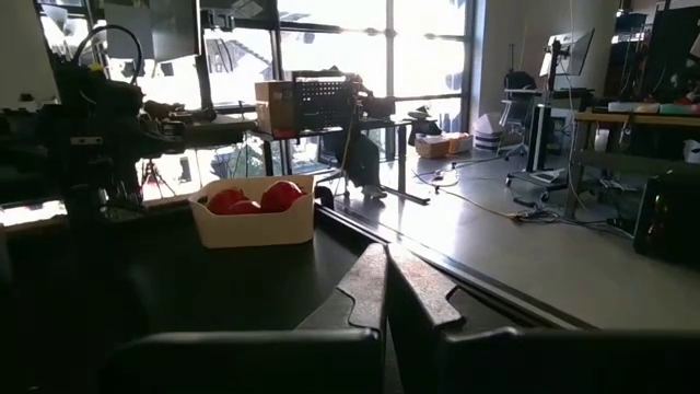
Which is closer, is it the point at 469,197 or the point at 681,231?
the point at 681,231

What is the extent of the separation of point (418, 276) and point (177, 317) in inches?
15.40

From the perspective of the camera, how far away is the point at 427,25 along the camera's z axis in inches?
176.57

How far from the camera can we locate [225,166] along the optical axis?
3242 millimetres

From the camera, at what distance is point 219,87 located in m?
3.15

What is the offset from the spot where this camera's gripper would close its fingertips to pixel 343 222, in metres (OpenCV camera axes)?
(-0.032, 0.023, 0.501)

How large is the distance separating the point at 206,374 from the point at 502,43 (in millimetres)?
5574

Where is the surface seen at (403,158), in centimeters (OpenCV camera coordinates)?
(47.1, -40.6, 358.2)

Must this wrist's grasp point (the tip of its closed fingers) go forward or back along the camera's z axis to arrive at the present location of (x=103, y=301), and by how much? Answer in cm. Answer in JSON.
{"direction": "forward", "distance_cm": 31.6}

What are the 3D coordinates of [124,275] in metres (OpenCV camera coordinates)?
(-0.321, 0.106, 0.486)

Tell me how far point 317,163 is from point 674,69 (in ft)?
10.58

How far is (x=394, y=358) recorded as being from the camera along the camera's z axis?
323mm

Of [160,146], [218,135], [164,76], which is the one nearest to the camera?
[160,146]

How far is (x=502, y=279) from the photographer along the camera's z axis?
2060 mm

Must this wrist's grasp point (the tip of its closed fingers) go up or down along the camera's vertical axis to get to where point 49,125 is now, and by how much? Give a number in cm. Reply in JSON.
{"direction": "up", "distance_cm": 12.5}

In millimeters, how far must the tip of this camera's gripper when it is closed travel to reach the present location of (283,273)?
394

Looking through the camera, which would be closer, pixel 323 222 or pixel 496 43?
pixel 323 222

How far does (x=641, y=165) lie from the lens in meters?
2.41

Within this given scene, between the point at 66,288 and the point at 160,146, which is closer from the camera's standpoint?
the point at 66,288

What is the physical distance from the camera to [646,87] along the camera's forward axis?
9.194 feet

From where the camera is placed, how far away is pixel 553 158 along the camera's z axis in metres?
4.21

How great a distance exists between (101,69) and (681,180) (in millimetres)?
2871

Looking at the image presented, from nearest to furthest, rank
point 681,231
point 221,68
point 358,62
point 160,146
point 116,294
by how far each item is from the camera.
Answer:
1. point 116,294
2. point 160,146
3. point 681,231
4. point 221,68
5. point 358,62

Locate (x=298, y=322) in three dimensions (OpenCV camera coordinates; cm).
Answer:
(-6.2, 13.1, 37.6)

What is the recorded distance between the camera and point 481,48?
4774 millimetres

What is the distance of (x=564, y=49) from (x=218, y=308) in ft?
14.69

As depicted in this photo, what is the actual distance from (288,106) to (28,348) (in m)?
2.37
